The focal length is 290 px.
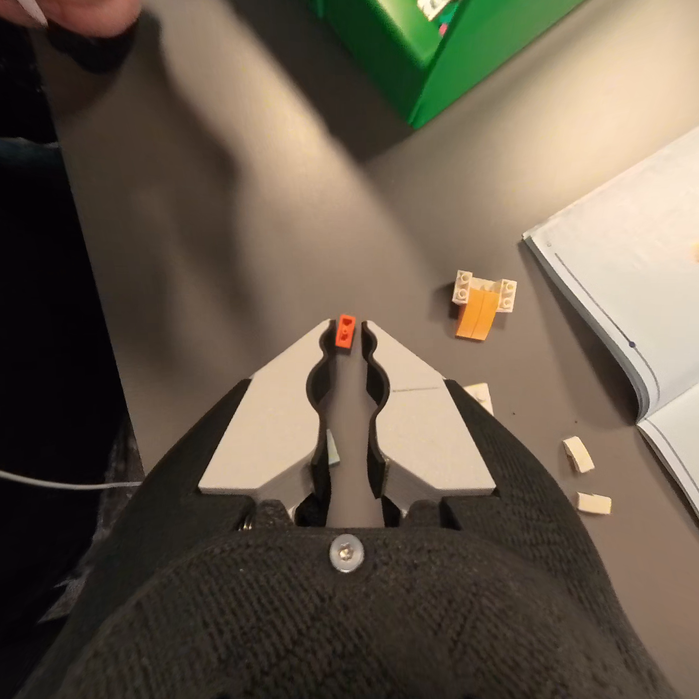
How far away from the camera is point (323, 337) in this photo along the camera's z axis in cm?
11.8

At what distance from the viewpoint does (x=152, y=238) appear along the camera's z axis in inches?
5.94

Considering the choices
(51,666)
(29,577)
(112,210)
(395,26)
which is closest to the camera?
(51,666)

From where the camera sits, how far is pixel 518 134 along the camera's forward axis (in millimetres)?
164

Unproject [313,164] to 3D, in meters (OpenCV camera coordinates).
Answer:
(-0.019, -0.099, 0.157)

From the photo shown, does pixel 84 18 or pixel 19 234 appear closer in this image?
pixel 84 18

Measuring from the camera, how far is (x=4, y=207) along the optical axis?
17.3 centimetres

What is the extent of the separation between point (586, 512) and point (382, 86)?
0.792ft

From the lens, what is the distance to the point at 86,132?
0.149 meters

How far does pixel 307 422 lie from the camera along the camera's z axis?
0.080 meters

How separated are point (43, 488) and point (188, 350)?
0.404ft

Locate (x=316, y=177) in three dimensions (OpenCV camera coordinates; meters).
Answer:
(-0.018, -0.092, 0.157)

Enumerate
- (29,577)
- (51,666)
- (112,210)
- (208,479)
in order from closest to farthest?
(51,666), (208,479), (112,210), (29,577)

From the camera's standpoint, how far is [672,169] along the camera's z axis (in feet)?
0.535

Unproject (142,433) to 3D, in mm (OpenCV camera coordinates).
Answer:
(-105, 43, 149)

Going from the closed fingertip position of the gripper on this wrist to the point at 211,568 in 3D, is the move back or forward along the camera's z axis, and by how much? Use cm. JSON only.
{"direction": "back", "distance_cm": 10.5}

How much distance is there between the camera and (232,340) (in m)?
0.153

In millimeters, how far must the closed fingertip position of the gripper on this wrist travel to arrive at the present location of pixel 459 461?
96

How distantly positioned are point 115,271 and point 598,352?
0.263 metres

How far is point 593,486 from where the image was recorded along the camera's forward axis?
16.3cm

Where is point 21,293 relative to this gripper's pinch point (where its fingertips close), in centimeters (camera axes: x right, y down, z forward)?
(-18.6, -1.8, 1.3)

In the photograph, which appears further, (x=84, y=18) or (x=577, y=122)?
(x=577, y=122)

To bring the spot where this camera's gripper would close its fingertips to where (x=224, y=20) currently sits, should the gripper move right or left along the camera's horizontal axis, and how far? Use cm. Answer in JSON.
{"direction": "left", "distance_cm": 6.5}

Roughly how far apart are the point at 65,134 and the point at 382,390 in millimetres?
203

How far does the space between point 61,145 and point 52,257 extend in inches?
3.09

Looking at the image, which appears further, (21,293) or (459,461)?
(21,293)

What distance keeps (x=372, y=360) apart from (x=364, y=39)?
13.4 centimetres
